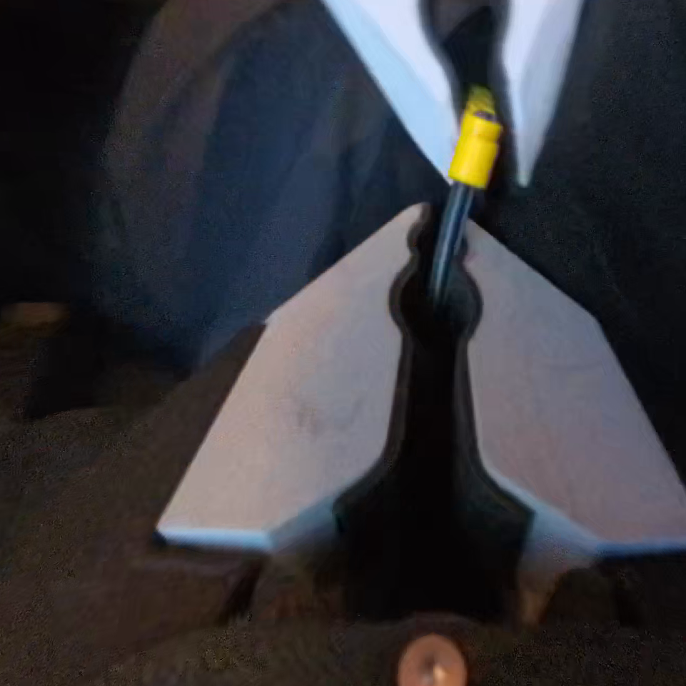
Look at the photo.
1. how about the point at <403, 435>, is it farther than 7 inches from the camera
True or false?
False
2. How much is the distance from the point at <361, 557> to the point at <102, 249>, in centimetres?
22.5
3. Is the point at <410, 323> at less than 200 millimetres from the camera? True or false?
True
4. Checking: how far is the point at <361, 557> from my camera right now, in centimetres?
7.9
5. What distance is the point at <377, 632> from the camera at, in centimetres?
5.6
